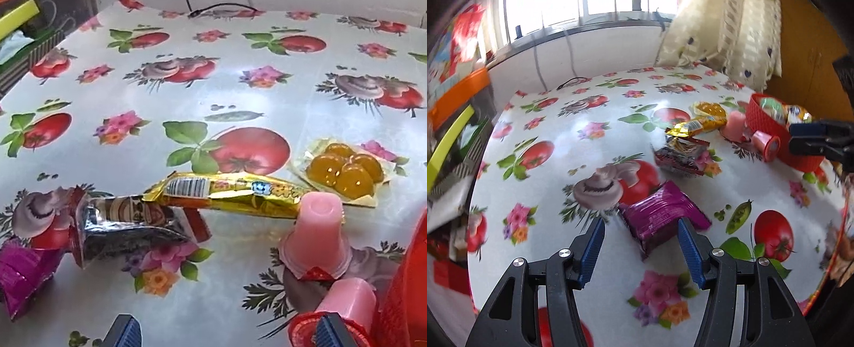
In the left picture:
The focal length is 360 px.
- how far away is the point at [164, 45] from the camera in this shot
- ~52.3 cm
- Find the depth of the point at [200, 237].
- ~24.1 cm
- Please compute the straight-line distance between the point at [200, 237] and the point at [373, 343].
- ~13.5 cm
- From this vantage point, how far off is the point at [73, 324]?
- ~20.4 cm
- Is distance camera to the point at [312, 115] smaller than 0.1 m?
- nope
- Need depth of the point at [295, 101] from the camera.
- ~35.4 cm
